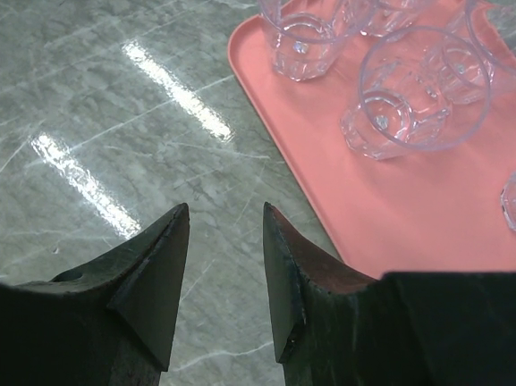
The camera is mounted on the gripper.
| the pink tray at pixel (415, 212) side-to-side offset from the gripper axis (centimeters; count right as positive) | 15.7 |
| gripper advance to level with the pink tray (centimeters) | 8.3 |
